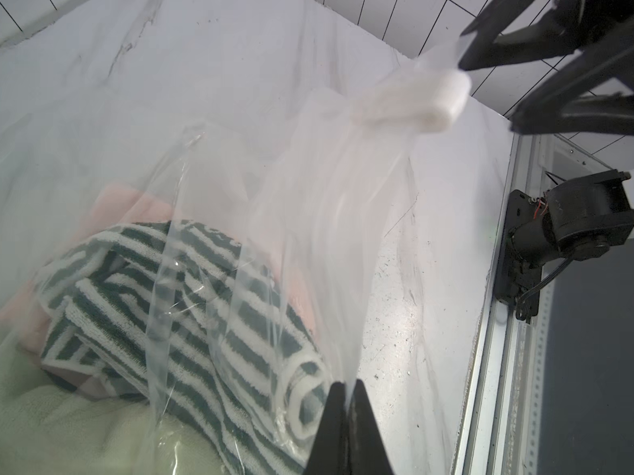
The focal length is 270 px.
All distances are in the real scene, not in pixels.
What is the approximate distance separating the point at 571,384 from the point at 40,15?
2.827 feet

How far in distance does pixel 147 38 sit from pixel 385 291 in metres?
0.48

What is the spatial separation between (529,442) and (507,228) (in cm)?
27.3

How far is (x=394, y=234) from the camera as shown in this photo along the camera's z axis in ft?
1.25

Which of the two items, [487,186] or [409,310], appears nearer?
[409,310]

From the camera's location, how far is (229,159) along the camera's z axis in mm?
368

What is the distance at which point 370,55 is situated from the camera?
494 millimetres

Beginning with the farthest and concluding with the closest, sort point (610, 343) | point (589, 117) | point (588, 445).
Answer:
point (610, 343)
point (588, 445)
point (589, 117)

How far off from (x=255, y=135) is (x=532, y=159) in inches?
19.84

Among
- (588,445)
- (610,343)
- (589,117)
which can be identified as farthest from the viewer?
(610,343)

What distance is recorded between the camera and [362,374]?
1.024 ft

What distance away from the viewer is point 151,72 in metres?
0.39

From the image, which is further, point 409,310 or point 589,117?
point 409,310

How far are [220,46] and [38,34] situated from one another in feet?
0.72

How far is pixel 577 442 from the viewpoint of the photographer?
330 mm

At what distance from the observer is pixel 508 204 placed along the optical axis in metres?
0.43

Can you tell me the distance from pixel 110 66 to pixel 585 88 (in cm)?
49.8

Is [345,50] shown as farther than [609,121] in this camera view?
Yes

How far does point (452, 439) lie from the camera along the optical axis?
30.6 cm

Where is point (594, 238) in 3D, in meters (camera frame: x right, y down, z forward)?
(0.317, 0.001, 0.288)

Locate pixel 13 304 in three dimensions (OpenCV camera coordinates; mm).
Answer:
(-284, 59, 273)

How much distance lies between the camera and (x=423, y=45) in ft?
1.73

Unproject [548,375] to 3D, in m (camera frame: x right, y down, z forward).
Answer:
(0.321, 0.179, 0.353)
